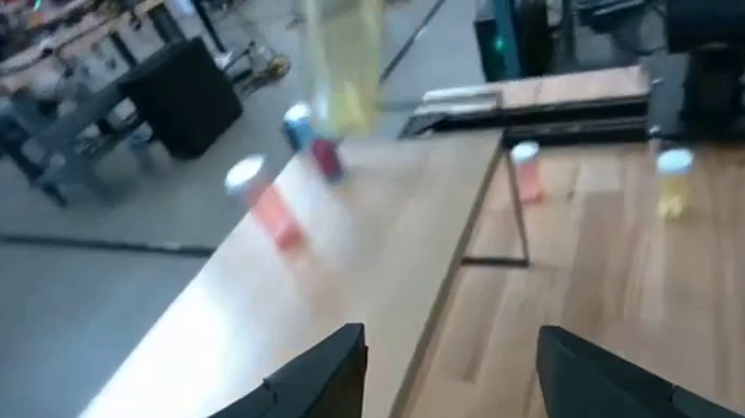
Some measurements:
Q1. To remove the pink bottle at pixel 250,181 from the shot by discarding one half, right or left, which half goes?
A1. left

Q2. Project the centers of the small yellow bottle at pixel 674,160 and the pink bottle at pixel 250,181 onto the image's horizontal axis. Which end of the resulting interval, left or right, comes from the pink bottle at pixel 250,181?
A2. left

